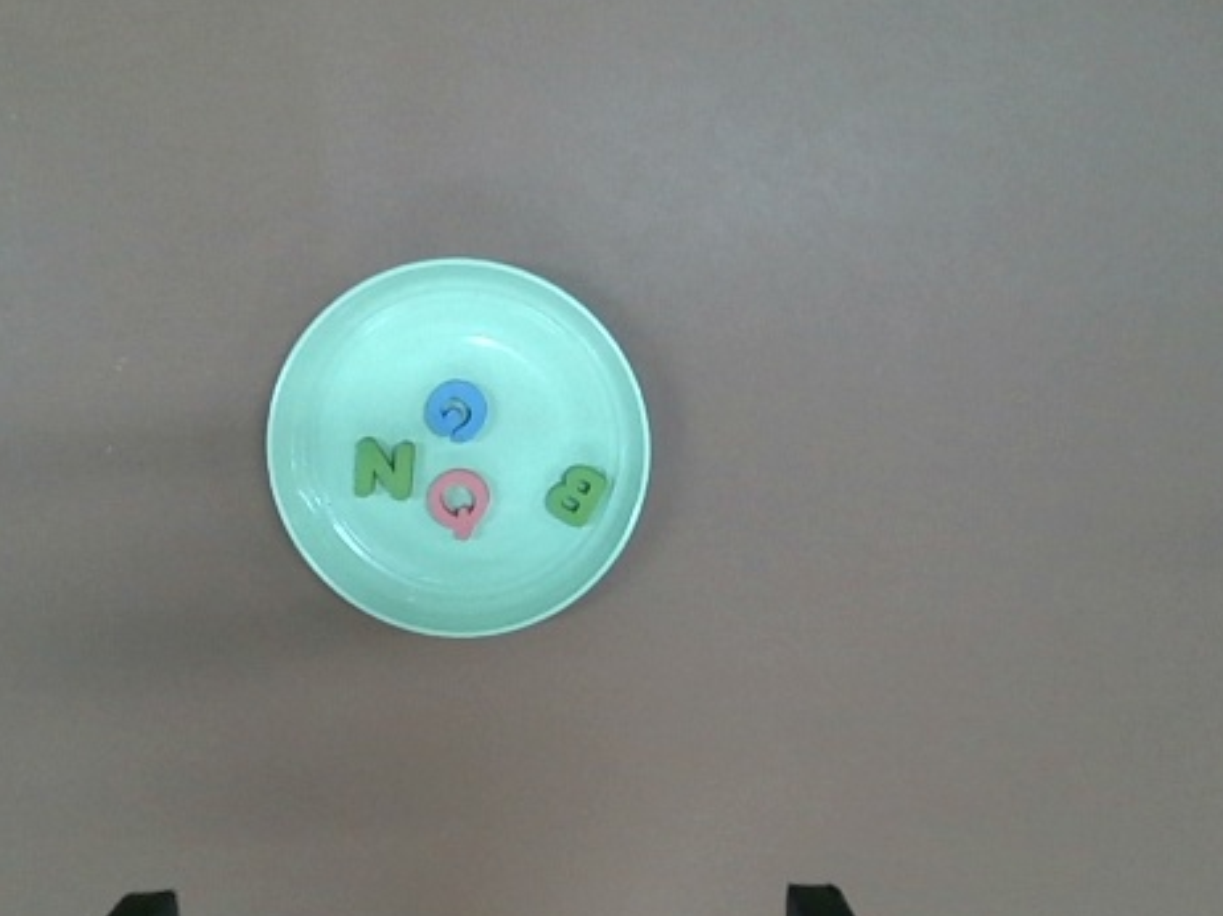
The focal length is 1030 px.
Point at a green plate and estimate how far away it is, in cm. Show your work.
Position in the image: (459, 435)
Endpoints: (324, 313), (593, 583)
Span in the image = sqrt((593 - 324)**2 + (583 - 313)**2) = 381 px
Real span ~ 19.7 cm
Distance = focal length * real span / span in the image = 1030 * 19.7 / 381 = 53.3 cm
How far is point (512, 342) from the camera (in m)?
0.54
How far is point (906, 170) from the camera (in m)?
0.52
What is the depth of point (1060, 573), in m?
0.57
